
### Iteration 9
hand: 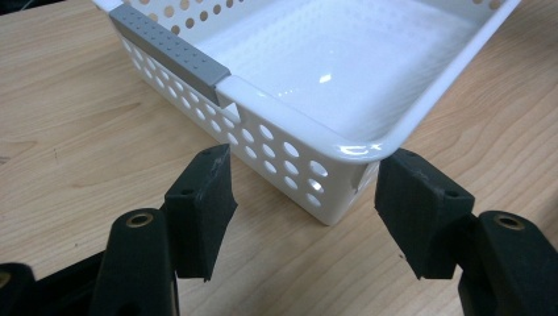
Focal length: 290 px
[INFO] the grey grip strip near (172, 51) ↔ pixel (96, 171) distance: 10.2 cm
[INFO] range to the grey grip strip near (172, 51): 13.2 cm

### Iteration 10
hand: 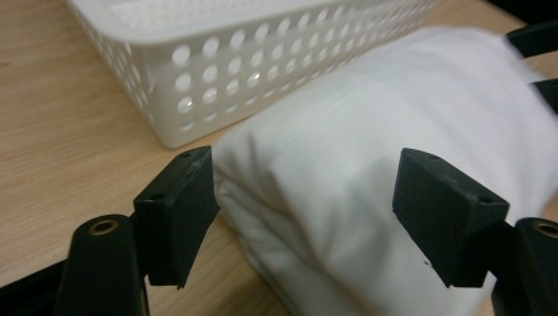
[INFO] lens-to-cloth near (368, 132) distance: 10.8 cm
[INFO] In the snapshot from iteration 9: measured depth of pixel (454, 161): 18.8 cm
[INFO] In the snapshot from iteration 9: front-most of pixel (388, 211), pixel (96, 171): Pixel (388, 211)

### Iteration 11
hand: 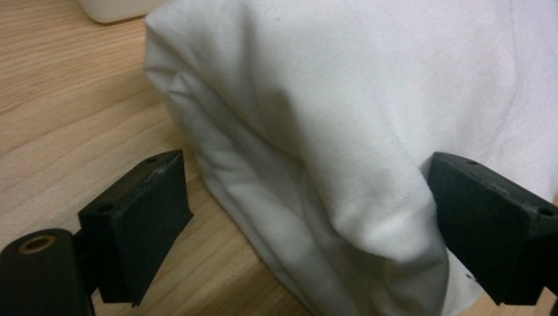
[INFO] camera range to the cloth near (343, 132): 6.4 cm

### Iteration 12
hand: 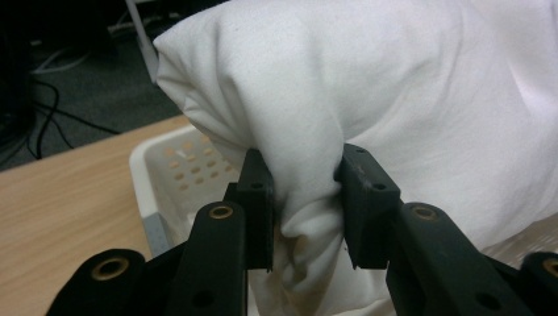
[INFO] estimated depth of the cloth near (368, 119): 10.0 cm
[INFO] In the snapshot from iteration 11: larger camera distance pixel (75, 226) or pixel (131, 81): Pixel (131, 81)
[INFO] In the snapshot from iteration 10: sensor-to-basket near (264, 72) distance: 17.4 cm
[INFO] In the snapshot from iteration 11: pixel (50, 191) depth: 9.0 cm
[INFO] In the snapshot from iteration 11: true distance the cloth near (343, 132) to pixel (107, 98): 9.2 cm
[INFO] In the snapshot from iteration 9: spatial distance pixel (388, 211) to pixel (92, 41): 29.3 cm
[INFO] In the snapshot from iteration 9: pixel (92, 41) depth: 26.0 cm
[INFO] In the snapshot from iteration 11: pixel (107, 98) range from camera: 10.7 cm
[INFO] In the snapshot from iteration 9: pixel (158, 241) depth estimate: 6.2 cm
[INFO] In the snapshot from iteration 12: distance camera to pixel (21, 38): 142.2 cm
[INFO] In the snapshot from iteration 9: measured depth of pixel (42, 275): 14.5 cm
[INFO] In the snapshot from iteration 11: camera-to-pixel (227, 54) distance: 6.8 cm
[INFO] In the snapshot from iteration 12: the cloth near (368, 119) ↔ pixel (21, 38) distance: 195.7 cm
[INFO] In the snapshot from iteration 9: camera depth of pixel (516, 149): 19.4 cm
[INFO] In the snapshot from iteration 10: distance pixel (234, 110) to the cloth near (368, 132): 10.1 cm
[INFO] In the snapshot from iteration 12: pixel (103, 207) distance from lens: 26.9 cm
